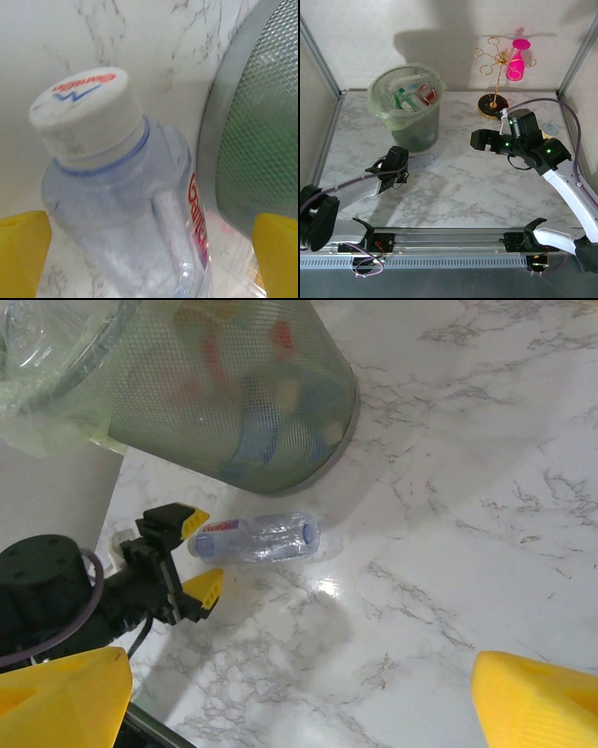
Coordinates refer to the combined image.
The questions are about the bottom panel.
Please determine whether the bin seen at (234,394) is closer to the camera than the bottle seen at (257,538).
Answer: Yes
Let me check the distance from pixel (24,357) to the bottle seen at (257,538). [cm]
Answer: Just about 28.2 centimetres.
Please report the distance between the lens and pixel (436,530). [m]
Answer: Looks like 0.360 metres.
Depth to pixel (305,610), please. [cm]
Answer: 41.7 centimetres from the camera.
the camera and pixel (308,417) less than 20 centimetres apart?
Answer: No
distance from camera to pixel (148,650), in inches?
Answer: 21.3 inches from the camera.
